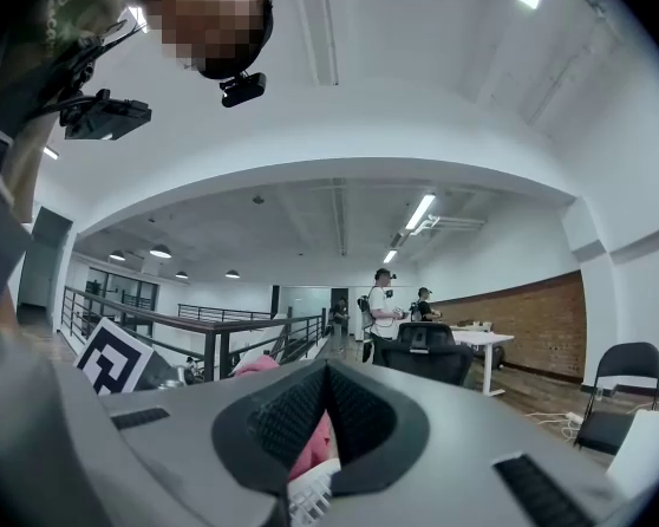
pixel (x=456, y=186) camera range: 2.5 meters
pixel (x=416, y=111)/pixel (x=339, y=213) closer to camera: pixel (x=416, y=111)
nearest pick (pixel (x=308, y=196), pixel (x=408, y=168)): pixel (x=408, y=168)
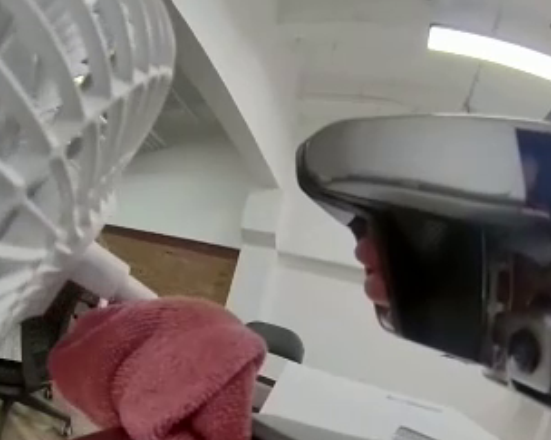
pixel (x=325, y=296) camera range: 2.8 meters
pixel (x=171, y=147)/pixel (x=2, y=397) closer to camera: pixel (x=2, y=397)
nearest pick (pixel (x=403, y=357), pixel (x=180, y=100)): pixel (x=403, y=357)
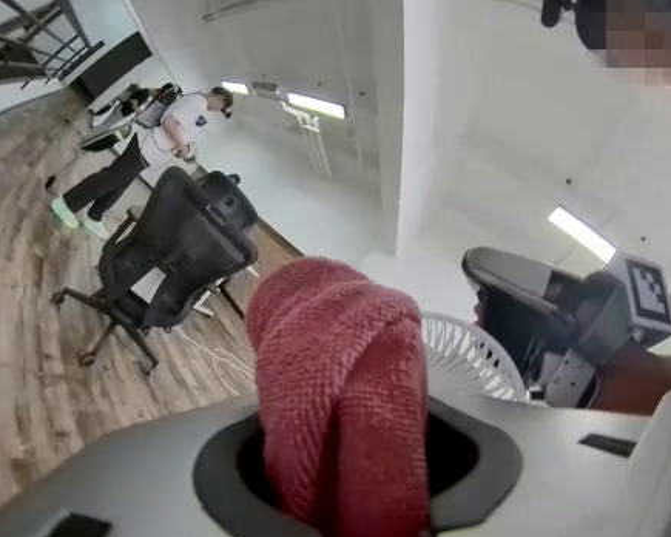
pixel (x=514, y=173) camera range: 2.0 meters
pixel (x=275, y=227)/pixel (x=525, y=233) closer to camera: pixel (x=525, y=233)
nearest pick (pixel (x=471, y=170), pixel (x=488, y=122)): pixel (x=488, y=122)
